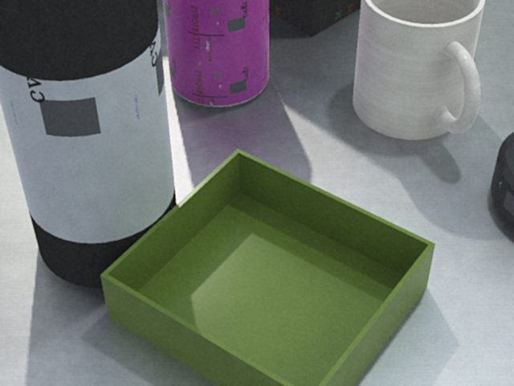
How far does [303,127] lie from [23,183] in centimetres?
21.6

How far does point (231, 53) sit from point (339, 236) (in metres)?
0.154

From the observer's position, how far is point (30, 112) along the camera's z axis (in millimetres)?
456

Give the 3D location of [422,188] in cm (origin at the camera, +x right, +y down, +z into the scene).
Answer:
(10.9, -0.3, 60.4)

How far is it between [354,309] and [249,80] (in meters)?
0.201

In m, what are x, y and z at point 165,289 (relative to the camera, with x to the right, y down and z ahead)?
(-0.054, 0.057, 0.541)

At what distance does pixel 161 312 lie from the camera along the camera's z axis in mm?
485

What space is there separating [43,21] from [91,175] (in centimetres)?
9.7

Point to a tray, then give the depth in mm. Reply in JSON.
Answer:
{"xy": [268, 280], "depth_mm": 545}

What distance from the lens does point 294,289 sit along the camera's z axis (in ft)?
1.773

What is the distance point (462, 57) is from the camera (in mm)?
571

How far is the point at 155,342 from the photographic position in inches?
20.14

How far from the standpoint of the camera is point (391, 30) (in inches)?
22.97

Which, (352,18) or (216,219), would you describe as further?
(352,18)

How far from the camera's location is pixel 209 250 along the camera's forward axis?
1.845ft

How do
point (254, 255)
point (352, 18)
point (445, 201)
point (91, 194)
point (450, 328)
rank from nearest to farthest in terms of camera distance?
point (91, 194), point (450, 328), point (254, 255), point (445, 201), point (352, 18)

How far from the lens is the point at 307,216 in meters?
0.570

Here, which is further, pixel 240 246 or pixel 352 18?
pixel 352 18
